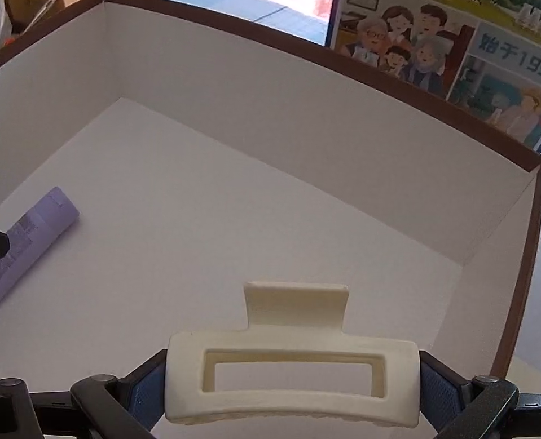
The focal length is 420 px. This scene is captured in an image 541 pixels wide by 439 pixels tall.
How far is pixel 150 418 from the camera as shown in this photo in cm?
10.4

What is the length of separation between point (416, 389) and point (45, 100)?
32.4cm

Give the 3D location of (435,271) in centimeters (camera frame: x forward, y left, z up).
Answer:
(28.0, -11.6, -3.5)

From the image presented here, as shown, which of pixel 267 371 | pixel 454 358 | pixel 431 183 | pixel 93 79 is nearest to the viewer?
pixel 454 358

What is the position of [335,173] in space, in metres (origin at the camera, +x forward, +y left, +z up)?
(0.295, -0.045, 0.033)

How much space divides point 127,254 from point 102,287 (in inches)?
1.14

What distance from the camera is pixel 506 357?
130 millimetres

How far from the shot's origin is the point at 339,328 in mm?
126

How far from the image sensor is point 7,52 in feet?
0.78

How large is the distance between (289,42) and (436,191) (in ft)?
0.43

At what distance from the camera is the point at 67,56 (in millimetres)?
291

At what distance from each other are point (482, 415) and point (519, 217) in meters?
0.16

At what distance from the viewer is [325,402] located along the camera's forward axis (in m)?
0.11

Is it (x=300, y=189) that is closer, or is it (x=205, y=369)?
(x=205, y=369)

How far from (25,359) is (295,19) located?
463 mm

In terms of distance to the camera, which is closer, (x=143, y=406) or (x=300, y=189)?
(x=143, y=406)

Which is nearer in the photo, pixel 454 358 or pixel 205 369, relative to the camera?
pixel 205 369

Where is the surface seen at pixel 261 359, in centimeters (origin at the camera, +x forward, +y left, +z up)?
(12.3, 0.3, -4.2)

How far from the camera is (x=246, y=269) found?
0.28 m

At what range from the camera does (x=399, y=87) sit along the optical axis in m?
0.22

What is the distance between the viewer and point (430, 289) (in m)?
0.27

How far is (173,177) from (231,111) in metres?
0.07

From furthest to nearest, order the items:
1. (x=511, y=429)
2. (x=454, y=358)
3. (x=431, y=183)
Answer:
(x=431, y=183) → (x=454, y=358) → (x=511, y=429)
